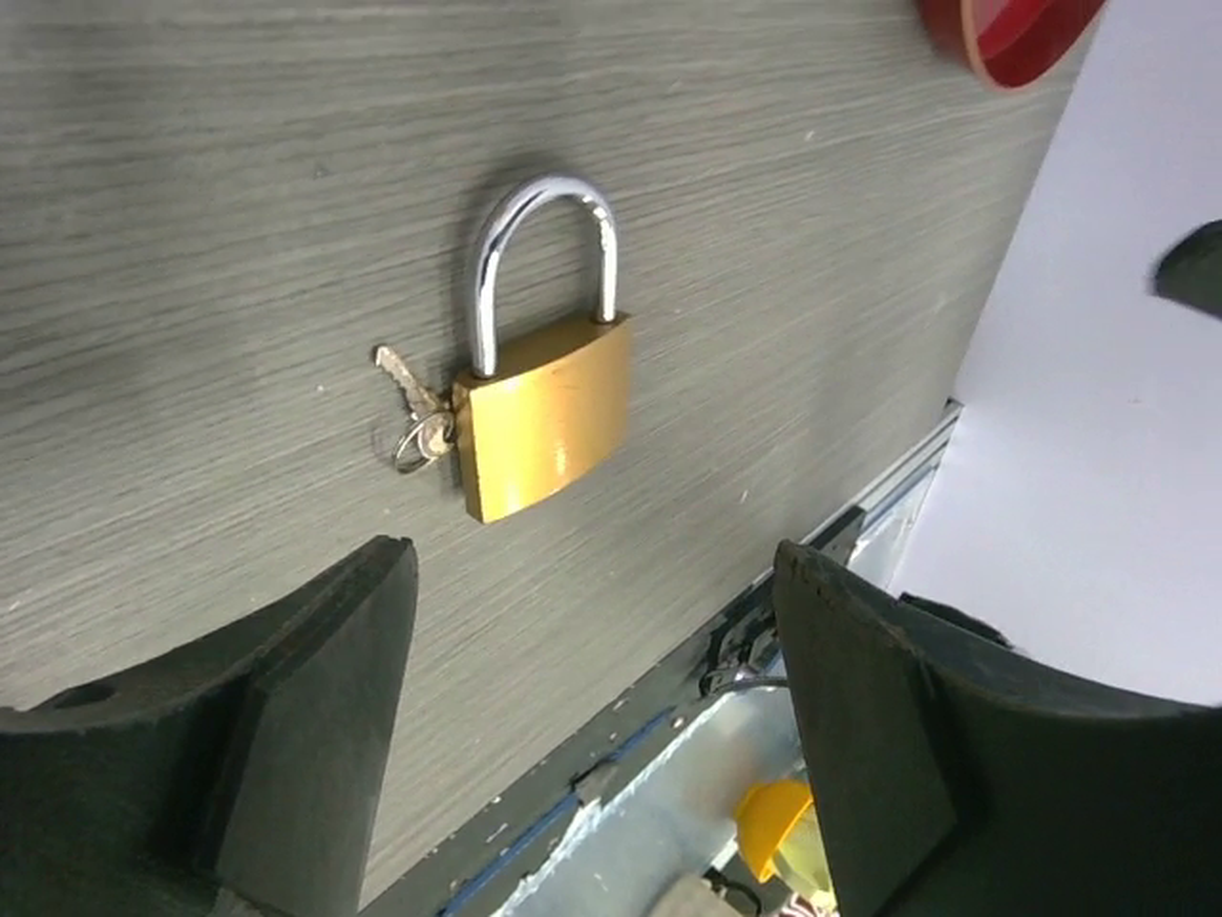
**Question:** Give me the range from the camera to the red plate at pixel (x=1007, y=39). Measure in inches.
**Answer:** I'd estimate 16 in.

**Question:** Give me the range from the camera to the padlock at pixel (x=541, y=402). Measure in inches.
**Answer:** I'd estimate 9 in.

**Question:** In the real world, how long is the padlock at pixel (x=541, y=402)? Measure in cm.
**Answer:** Looks like 10 cm.

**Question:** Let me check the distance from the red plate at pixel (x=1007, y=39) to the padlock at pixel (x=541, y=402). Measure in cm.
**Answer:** It's about 36 cm.

